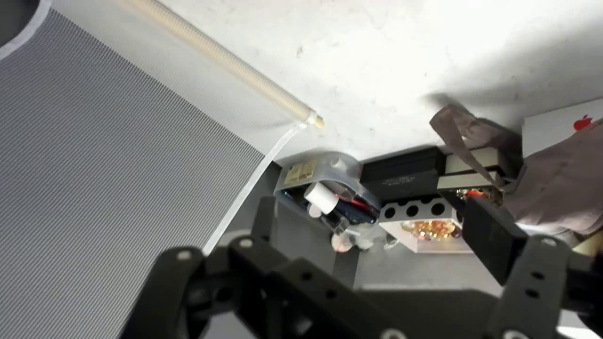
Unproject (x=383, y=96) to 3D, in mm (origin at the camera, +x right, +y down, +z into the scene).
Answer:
(86, -80, 373)

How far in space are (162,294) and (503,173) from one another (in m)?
0.376

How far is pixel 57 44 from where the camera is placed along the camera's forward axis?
0.381m

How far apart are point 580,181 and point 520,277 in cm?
22.7

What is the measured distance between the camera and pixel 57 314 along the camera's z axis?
325 millimetres

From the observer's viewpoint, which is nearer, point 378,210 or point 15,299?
point 15,299

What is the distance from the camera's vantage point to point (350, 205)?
52.9cm

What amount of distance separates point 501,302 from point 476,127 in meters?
0.321

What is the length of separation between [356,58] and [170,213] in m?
0.277

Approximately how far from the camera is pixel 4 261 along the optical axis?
0.310 meters

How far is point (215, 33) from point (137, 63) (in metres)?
0.134

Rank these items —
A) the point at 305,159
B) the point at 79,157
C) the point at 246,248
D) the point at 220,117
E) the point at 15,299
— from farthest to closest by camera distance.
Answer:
the point at 305,159
the point at 220,117
the point at 79,157
the point at 15,299
the point at 246,248

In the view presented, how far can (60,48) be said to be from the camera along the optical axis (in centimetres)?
38.2

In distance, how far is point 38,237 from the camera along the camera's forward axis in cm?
33.0

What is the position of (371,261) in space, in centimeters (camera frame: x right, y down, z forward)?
(12.4, 16.7, 63.5)

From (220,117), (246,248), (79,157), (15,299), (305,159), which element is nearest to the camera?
(246,248)

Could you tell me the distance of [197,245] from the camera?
16.87 inches

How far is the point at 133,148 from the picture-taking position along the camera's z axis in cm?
40.6

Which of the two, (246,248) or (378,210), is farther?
(378,210)

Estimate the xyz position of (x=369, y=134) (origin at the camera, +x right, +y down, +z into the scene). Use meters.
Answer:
(0.082, -0.046, 0.437)

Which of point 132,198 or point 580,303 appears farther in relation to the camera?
point 132,198

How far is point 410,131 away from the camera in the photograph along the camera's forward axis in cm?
41.3

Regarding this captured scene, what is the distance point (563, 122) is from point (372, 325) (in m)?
0.343
